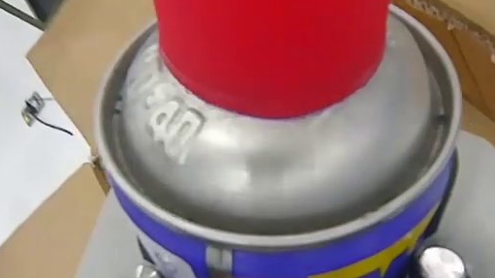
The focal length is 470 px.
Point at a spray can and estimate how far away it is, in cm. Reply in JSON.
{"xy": [278, 131], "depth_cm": 6.9}
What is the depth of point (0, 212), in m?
1.83
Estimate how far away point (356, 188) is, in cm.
7.1
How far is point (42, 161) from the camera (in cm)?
177.9
